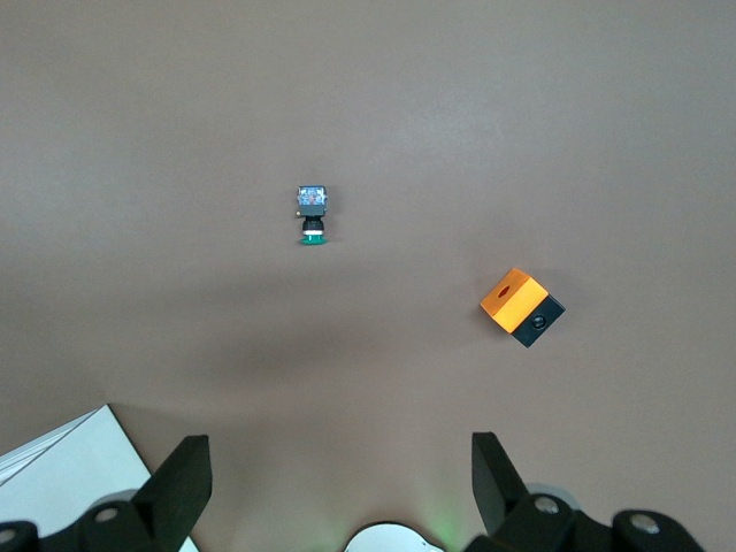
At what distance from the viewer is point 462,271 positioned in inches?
25.18

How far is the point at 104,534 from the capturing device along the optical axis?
9.7 cm

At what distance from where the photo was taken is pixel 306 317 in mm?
660

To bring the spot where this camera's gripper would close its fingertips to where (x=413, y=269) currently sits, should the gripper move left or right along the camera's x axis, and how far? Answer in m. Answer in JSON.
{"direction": "right", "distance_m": 0.072}

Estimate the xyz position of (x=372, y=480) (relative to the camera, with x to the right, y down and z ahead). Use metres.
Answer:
(0.002, 0.325, 0.712)

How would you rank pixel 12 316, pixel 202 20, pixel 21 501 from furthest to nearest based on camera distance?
1. pixel 12 316
2. pixel 202 20
3. pixel 21 501

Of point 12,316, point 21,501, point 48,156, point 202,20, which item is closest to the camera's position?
point 21,501

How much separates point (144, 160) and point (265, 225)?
7.51 inches

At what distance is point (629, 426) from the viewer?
68.1cm

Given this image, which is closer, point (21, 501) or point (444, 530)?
point (21, 501)

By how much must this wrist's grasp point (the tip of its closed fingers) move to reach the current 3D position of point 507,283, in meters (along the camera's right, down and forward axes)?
(0.200, -0.052, 0.451)

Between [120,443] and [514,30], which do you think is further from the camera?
[120,443]

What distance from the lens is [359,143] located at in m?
0.607

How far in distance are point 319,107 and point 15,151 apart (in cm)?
43.5

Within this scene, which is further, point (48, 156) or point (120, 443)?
point (120, 443)

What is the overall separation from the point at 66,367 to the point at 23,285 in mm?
138

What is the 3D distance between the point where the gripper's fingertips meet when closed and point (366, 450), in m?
0.578

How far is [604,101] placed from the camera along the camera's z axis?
0.587 meters

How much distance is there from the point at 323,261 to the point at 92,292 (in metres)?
0.353

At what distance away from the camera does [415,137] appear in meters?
0.604

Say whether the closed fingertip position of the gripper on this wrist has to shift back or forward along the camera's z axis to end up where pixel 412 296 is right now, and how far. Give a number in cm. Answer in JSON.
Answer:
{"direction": "forward", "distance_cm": 48.5}

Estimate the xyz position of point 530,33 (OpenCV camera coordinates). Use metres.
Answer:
(0.207, -0.317, 0.573)

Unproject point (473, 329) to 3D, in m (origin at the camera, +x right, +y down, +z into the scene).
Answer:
(0.151, 0.076, 0.656)

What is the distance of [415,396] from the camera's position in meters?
0.680

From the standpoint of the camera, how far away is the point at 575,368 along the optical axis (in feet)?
2.181

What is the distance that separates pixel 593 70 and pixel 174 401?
77.0cm

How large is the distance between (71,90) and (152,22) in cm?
14.7
